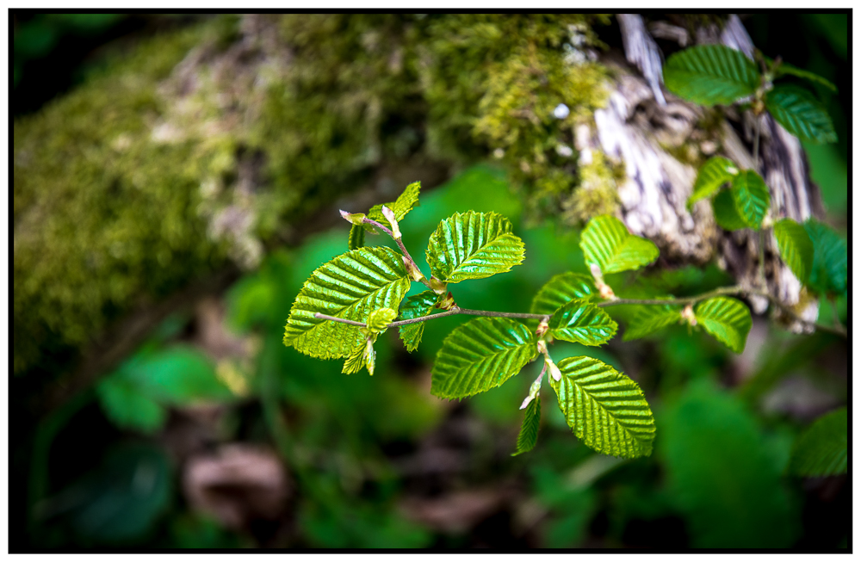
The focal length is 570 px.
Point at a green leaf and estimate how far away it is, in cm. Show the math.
Position in the image: (344, 300)
Opposite edges: (293, 346), (398, 253)
Size in the image = √((398 − 293)² + (346 − 253)²) = 140 px
True size ≈ 4.6 cm
Distance = focal length × true size / size in the image = 570 × 4.6 / 140 = 18.7 cm
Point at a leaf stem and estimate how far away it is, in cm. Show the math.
Position in the image: (611, 302)
Opposite edges: (314, 315), (839, 328)
Size in the image = √((839 − 314)² + (328 − 315)²) = 525 px
True size ≈ 22.8 cm
Distance = focal length × true size / size in the image = 570 × 22.8 / 525 = 24.8 cm
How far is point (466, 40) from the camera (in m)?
0.333
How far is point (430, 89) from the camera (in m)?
0.345
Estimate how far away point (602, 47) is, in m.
0.312
